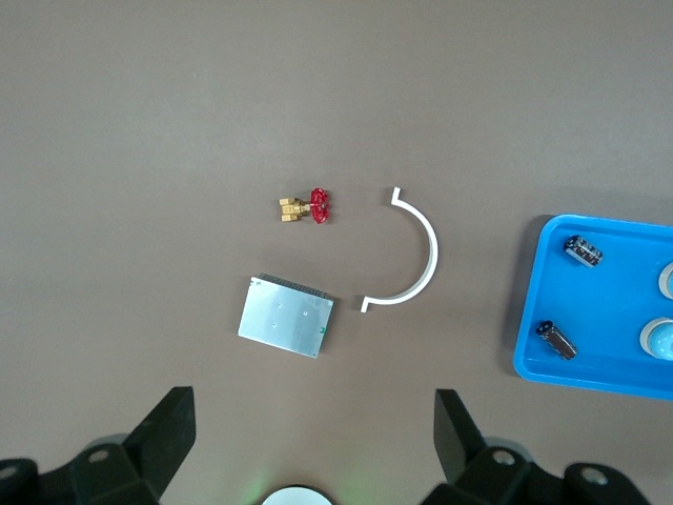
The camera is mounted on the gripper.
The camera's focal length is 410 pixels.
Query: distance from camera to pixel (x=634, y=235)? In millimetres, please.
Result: 613 mm
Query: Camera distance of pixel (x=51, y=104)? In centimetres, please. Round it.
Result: 63 cm
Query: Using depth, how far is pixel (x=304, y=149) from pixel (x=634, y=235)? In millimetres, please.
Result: 518 mm
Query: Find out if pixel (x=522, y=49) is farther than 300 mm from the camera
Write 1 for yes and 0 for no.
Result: 1
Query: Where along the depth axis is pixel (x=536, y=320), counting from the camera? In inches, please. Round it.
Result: 25 in
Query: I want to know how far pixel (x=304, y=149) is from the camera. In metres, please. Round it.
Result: 0.62 m
